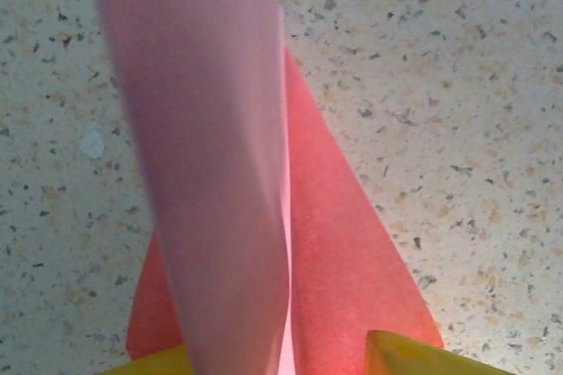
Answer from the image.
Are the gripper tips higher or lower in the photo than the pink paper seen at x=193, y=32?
Lower.
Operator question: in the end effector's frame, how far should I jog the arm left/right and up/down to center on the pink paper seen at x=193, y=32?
Left: 3.2 cm and up: 6.7 cm.
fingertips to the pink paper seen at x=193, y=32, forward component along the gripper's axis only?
Approx. 5.1 cm.
